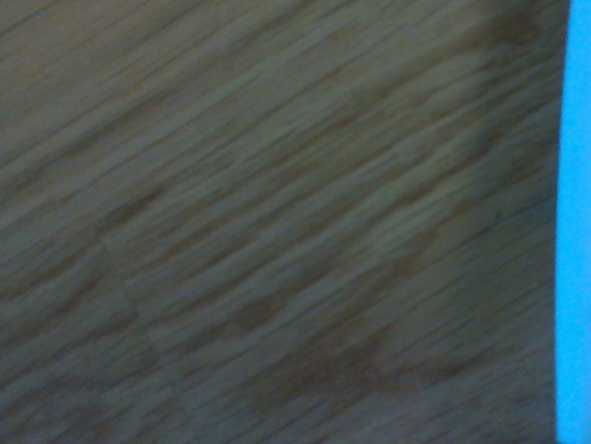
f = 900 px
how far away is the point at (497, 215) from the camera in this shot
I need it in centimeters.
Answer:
It's about 14.7cm away.
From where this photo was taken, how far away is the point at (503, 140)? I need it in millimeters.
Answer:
It's 147mm away.
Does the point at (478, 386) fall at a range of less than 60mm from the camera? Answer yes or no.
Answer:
No
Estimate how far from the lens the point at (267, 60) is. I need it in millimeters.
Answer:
The depth is 152mm.
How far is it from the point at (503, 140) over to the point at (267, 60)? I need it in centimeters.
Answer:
approx 4.2cm
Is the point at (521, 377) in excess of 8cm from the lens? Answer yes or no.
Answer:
Yes
